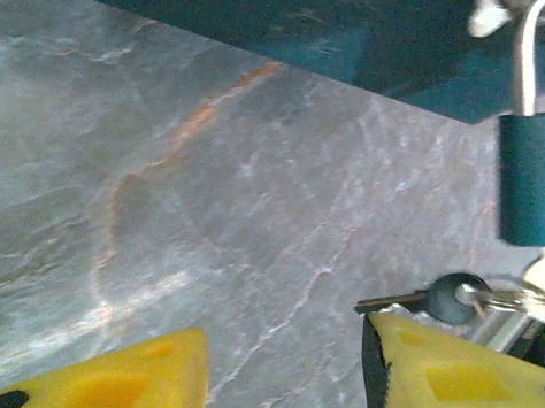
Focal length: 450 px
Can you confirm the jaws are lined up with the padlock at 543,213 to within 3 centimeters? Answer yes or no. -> No
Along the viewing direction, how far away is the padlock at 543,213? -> Approximately 8.0 centimeters
